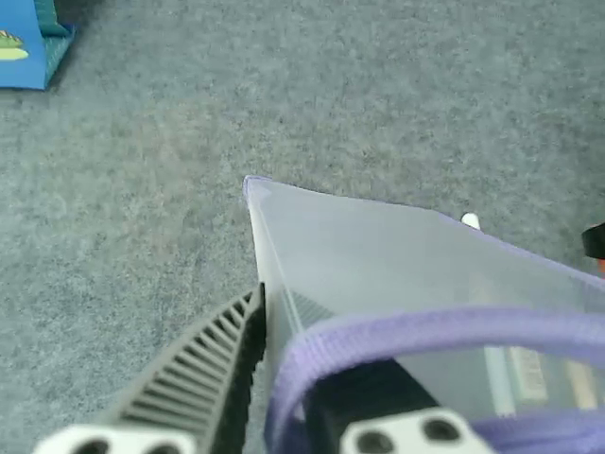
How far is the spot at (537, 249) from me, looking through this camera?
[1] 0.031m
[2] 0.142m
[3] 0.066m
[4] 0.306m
4
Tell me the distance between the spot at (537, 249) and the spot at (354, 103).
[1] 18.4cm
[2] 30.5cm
1
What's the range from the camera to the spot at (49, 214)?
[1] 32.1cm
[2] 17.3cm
1
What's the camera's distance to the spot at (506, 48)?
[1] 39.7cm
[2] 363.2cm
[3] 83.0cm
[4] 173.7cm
1
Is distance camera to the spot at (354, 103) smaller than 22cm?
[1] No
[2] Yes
1
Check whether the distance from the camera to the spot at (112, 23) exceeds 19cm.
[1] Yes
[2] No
1
